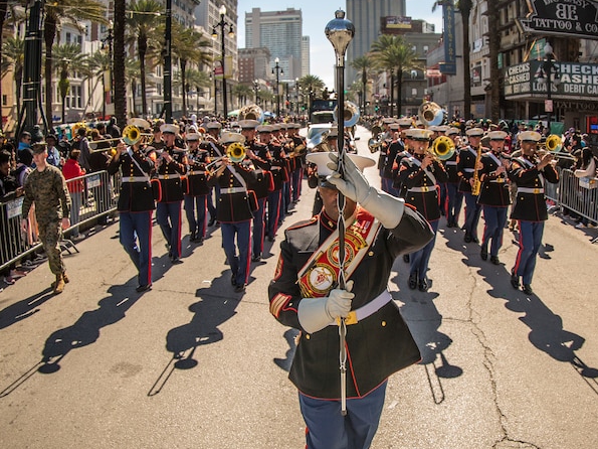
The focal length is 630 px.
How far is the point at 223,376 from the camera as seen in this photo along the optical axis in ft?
19.2

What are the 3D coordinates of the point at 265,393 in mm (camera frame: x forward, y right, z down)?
(5463, -283, 1474)

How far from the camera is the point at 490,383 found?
551 cm

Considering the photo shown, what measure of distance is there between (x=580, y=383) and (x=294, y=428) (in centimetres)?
265

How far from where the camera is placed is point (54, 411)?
5.28 m

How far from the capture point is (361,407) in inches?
141

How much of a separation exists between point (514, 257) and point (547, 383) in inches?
206

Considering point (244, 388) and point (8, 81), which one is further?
point (8, 81)

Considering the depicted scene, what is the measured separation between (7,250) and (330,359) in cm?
768

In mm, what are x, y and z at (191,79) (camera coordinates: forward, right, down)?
(78550, -13018, -17698)

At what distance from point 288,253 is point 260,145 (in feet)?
27.8

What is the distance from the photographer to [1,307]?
8.32 metres

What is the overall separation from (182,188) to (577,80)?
64.4ft

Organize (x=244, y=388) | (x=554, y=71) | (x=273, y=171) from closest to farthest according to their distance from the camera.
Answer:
(x=244, y=388)
(x=273, y=171)
(x=554, y=71)

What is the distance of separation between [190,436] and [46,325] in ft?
11.6

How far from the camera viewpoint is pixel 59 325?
7515 millimetres

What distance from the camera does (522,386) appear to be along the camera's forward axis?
5427 mm

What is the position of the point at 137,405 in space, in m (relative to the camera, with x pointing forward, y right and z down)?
(5.33, -1.35, 1.52)

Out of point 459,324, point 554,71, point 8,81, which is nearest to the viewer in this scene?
point 459,324

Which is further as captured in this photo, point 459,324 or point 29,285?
point 29,285

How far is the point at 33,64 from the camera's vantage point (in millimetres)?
13759

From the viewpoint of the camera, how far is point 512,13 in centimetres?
5436

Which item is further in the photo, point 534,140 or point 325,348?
point 534,140
